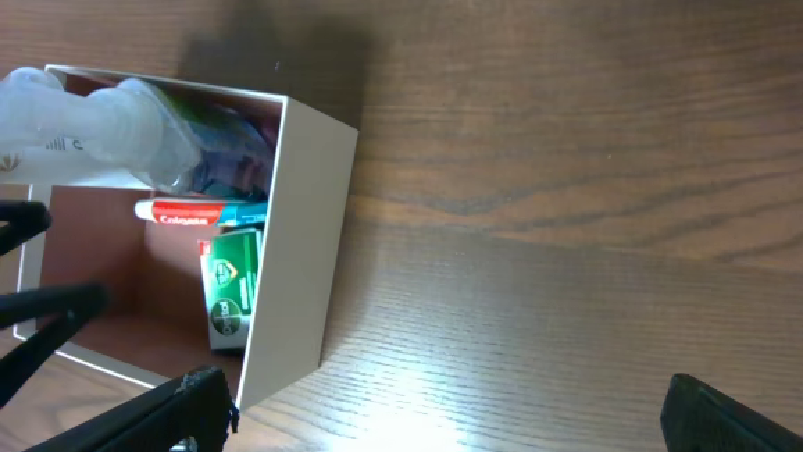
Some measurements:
How far forward until the jaws are level with the red-and-teal toothpaste tube? Measure in inches.
10.4 inches

Left or right: which way must the jaws travel to line up with the red-and-teal toothpaste tube?
Left

